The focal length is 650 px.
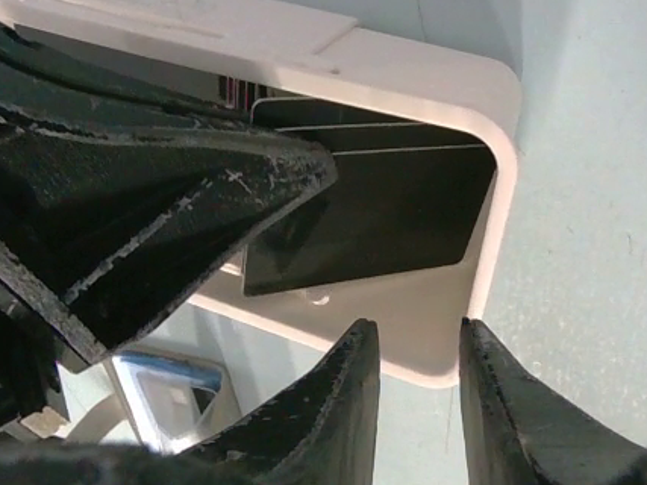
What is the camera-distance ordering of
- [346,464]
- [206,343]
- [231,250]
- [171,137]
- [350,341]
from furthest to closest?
[206,343], [231,250], [171,137], [350,341], [346,464]

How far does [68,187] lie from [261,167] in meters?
0.047

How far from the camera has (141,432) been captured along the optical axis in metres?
0.412

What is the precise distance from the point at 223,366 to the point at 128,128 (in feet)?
0.747

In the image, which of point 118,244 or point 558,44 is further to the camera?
point 558,44

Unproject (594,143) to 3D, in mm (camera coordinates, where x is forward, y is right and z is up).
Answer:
(206, 90, 33)

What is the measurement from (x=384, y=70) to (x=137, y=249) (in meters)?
0.080

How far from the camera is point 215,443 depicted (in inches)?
3.19

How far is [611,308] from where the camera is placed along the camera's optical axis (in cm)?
23.6

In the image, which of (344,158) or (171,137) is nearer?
(171,137)

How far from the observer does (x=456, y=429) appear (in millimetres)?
309

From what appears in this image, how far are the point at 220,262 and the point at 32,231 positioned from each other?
0.047 metres

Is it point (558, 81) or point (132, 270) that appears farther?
point (558, 81)

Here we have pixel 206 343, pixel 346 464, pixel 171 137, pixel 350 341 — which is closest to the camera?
pixel 346 464

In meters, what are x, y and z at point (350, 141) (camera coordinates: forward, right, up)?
(0.198, 0.009, 0.030)

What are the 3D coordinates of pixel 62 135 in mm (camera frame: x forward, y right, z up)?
(138, -51, 21)

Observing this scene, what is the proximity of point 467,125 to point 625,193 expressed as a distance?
3.39 inches

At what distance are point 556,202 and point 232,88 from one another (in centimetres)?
11.6

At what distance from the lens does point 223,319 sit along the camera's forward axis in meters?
0.338

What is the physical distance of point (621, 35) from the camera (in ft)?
0.608

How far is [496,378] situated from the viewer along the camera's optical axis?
101 mm

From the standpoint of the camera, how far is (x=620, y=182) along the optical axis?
20.9cm

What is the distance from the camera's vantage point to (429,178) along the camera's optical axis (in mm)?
213
